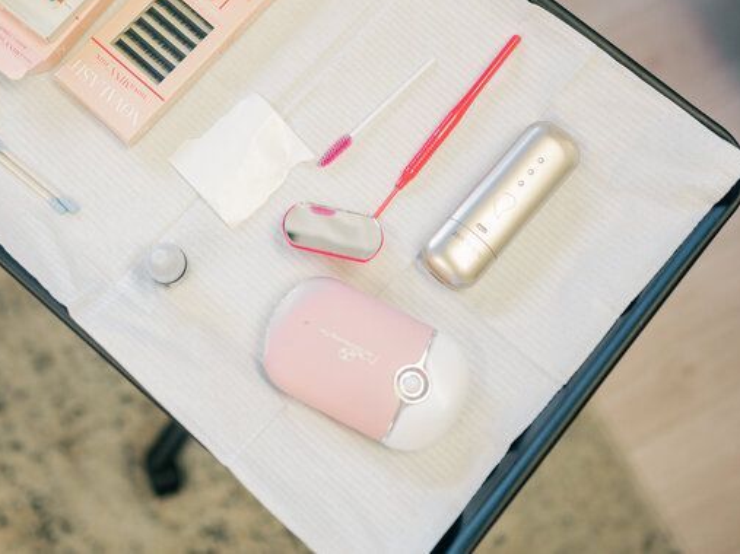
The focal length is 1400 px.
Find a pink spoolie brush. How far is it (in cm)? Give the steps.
Pixel: (370, 118)
Endpoints: (320, 165), (435, 59)
Size in pixels = sqrt((435 - 320)^2 + (165 - 59)^2) = 156 px
Actual size: about 8.9 cm
Depth = focal length * actual size / size in pixels = 1400 * 8.9 / 156 = 79.9 cm
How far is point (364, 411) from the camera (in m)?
0.74
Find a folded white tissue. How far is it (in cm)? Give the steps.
Pixel: (241, 159)
Endpoints: (197, 191), (286, 124)
Size in pixels = sqrt((286 - 197)^2 + (191 - 124)^2) = 111 px
Actual size: about 6.4 cm
Depth = focal length * actual size / size in pixels = 1400 * 6.4 / 111 = 80.7 cm
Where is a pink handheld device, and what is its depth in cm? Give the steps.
Pixel: (365, 363)
Endpoints: (273, 315), (457, 413)
Size in pixels = sqrt((457 - 273)^2 + (413 - 315)^2) = 208 px
Actual size: about 11.1 cm
Depth = focal length * actual size / size in pixels = 1400 * 11.1 / 208 = 74.7 cm
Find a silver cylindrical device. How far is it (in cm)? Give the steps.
Pixel: (501, 204)
Endpoints: (437, 277), (565, 131)
Size in pixels = sqrt((565 - 437)^2 + (277 - 131)^2) = 194 px
Actual size: about 10.7 cm
Depth = focal length * actual size / size in pixels = 1400 * 10.7 / 194 = 77.2 cm
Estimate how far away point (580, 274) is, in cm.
77.7
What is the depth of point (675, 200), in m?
0.78
